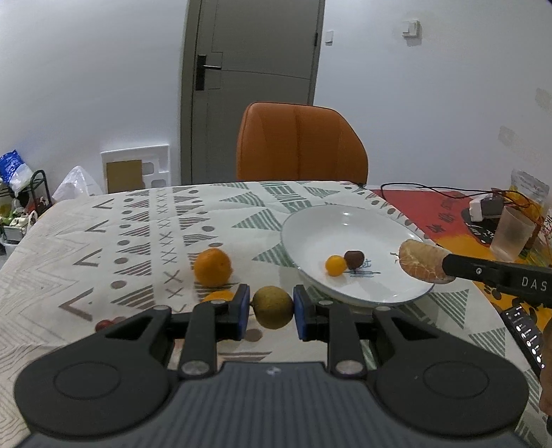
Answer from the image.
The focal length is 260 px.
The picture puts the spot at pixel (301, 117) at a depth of 81.7 centimetres.
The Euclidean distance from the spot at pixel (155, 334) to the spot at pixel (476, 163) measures 99.2 centimetres.
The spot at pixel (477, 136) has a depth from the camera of 66.9 centimetres.
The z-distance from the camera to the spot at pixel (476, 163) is 69.5 centimetres.
